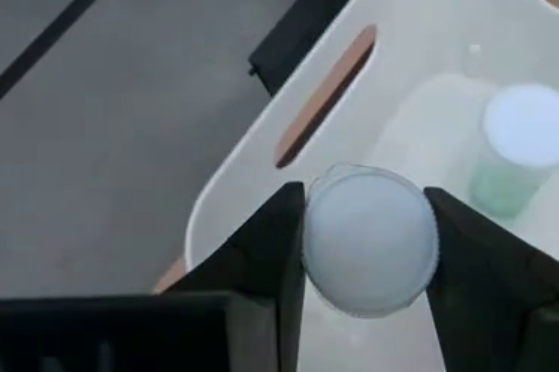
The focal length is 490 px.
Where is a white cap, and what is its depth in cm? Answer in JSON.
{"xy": [366, 238], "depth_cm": 8.6}
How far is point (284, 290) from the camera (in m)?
0.065
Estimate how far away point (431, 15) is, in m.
0.183
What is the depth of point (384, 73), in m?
0.184
